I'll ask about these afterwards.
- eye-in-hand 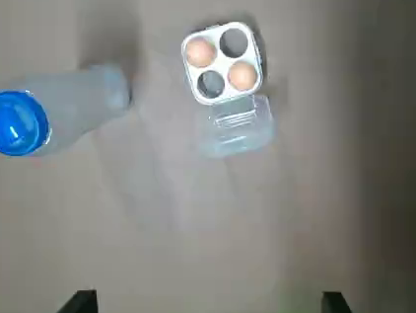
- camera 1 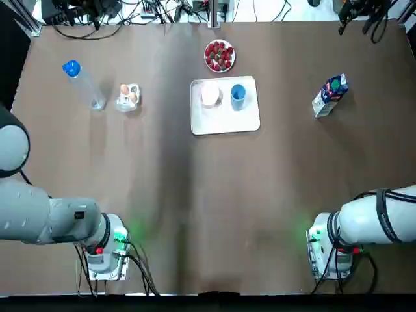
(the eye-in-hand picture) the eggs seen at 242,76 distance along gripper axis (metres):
0.397
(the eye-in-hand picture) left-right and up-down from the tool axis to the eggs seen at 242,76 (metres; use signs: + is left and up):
(-0.016, 0.136)
